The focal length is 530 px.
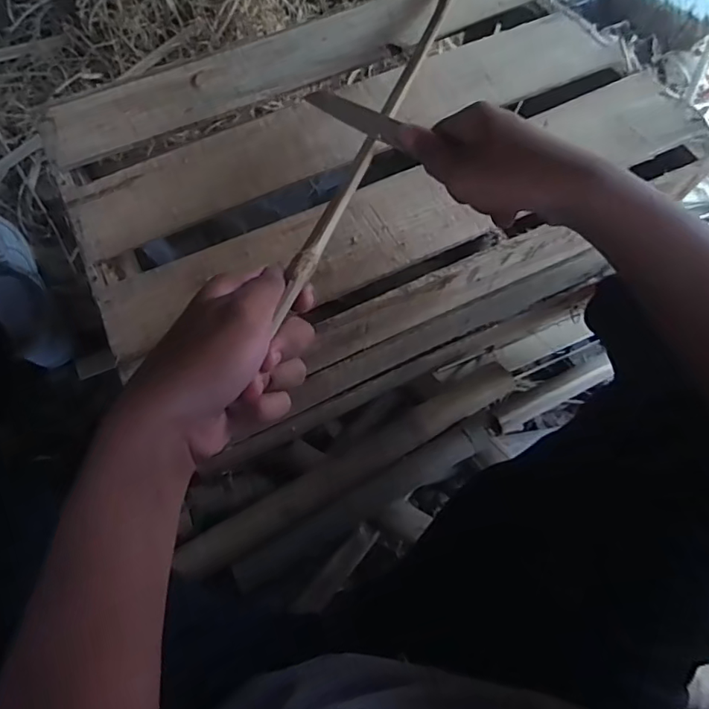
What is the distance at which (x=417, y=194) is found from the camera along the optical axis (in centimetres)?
48.4

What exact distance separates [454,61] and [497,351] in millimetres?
459

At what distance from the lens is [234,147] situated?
0.49 m

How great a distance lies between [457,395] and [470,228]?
1.002 feet

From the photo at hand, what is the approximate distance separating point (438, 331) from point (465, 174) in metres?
0.28

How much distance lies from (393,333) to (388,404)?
0.27 metres

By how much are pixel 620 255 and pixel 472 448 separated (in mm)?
404

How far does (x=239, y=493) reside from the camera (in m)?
0.73

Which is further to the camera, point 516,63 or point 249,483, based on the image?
point 249,483

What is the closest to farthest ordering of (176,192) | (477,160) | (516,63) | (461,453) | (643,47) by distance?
(477,160), (176,192), (516,63), (461,453), (643,47)

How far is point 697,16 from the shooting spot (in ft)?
3.61

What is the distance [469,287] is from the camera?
52.3cm

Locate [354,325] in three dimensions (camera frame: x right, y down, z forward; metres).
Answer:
(-0.002, -0.027, 0.459)

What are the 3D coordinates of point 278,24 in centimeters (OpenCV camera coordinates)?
(-14.3, -62.9, 92.3)

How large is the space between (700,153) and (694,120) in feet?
0.11

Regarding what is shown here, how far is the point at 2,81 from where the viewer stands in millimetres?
890

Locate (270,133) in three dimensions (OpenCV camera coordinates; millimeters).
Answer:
(-82, -218, 489)

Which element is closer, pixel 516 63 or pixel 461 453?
pixel 516 63

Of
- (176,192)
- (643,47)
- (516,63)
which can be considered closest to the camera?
(176,192)

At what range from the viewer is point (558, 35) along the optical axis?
0.58m

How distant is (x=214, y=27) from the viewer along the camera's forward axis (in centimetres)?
87.8

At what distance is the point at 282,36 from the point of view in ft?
1.81

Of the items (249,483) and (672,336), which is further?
(249,483)
